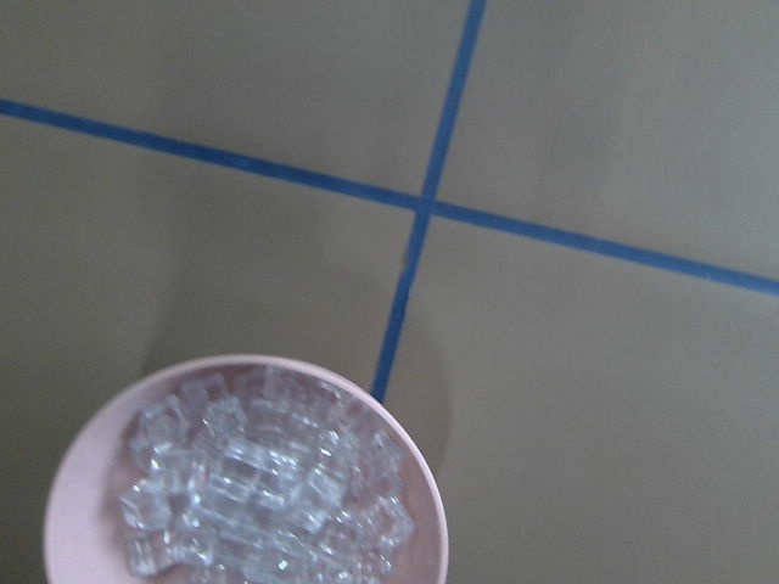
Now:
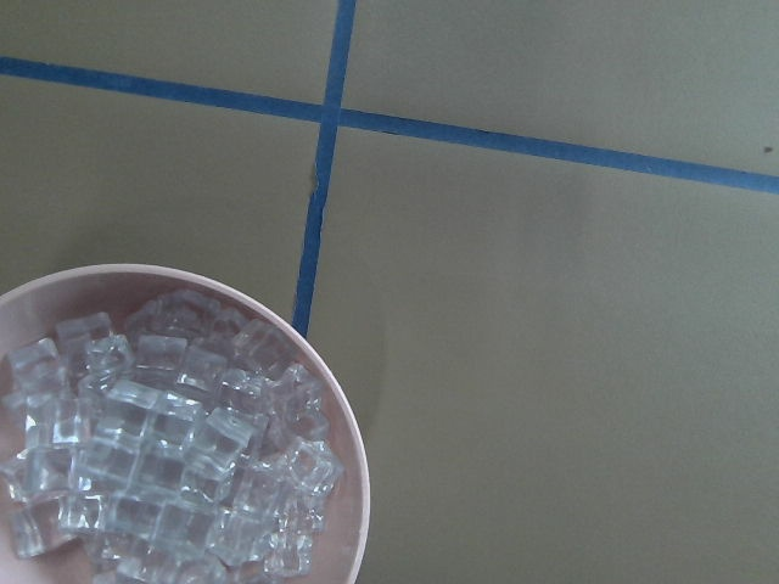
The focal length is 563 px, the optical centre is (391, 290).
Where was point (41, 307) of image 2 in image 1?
[178, 375]
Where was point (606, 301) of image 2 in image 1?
[656, 390]
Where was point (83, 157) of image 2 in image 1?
[203, 225]
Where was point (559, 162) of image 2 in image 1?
[626, 263]
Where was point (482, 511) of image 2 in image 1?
[525, 565]
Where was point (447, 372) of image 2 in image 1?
[506, 441]
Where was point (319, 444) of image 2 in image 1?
[394, 501]
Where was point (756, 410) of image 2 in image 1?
out of view
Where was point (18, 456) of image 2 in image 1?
[135, 488]
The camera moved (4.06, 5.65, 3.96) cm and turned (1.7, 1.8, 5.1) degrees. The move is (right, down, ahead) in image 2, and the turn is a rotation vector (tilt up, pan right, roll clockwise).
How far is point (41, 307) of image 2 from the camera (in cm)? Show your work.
In image 1: (178, 375)
Lens distortion: small
With the camera's turn undone = (178, 375) rotated by (-1.7, -1.8, -5.1) degrees = (166, 413)
Disparity in x = 166 − 41 = 125 px
Pixels from centre = 166 − 391 = -225 px
Depth = (focal length × move right − pixels from centre × move ahead) / disparity = (563 × 4.06 − (-225) × 3.96) / 125 = (2285.78 − (-891)) / 125 = 3176.78 / 125 = 25.4 cm
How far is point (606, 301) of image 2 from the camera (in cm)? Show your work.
In image 1: (656, 390)
Lens distortion: small
With the camera's turn undone = (656, 390) rotated by (-1.7, -1.8, -5.1) degrees = (644, 383)
Disparity in y = 383 − 301 = 82 px
Pixels from centre = 383 − 290 = 93 px
Depth = (focal length × move down − pixels from centre × move ahead) / disparity = (563 × 5.65 − 93 × 3.96) / 82 = (3180.95 − 368.28) / 82 = 2812.67 / 82 = 34.3 cm
